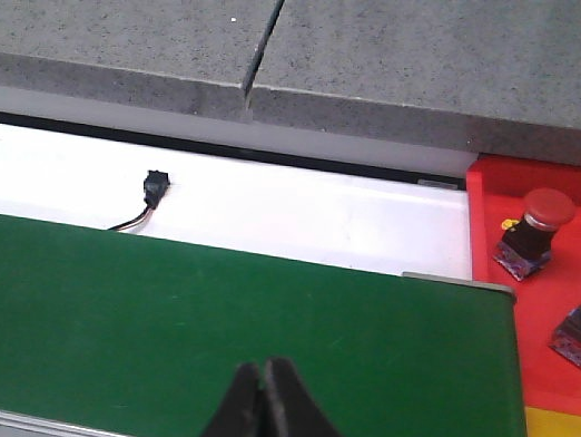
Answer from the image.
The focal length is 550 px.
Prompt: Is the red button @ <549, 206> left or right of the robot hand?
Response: Right.

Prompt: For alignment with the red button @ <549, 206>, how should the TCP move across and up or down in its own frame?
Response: Right: 220 mm, down: 44 mm.

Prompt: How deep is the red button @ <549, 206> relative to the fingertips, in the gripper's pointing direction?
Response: 317 mm.

